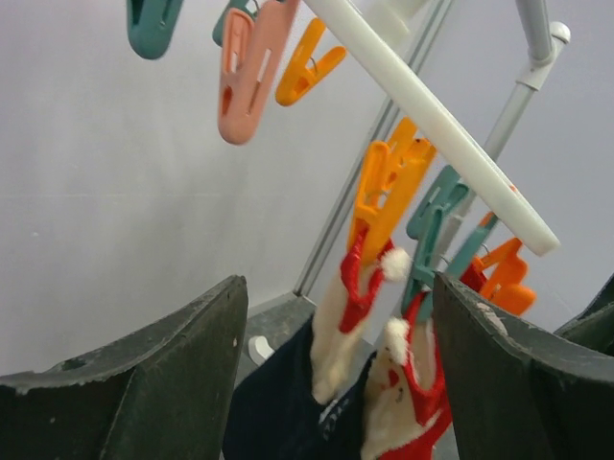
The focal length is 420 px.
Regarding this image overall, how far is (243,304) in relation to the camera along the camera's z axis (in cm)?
14.4

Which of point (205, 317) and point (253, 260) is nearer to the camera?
point (205, 317)

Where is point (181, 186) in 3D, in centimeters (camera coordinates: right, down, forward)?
(-14.8, -5.2, 51.1)

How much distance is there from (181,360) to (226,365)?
0.110 feet

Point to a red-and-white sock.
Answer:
[411,402]

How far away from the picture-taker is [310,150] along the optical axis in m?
0.698

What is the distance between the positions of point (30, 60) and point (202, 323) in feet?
1.052

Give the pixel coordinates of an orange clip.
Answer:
[391, 182]

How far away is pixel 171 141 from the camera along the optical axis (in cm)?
46.5

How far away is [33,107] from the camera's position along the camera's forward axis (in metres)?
0.342

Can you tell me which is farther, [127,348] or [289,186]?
[289,186]

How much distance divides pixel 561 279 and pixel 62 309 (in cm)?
74.3

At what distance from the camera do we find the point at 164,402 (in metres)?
0.082

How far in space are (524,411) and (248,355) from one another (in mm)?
631

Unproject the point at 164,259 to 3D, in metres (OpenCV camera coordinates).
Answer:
(-0.181, 0.038, 0.550)

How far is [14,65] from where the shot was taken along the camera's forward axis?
0.319 m

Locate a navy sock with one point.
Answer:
[276,402]

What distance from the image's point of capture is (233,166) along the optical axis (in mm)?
567

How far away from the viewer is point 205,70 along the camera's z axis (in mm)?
452

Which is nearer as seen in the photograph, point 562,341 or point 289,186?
point 562,341
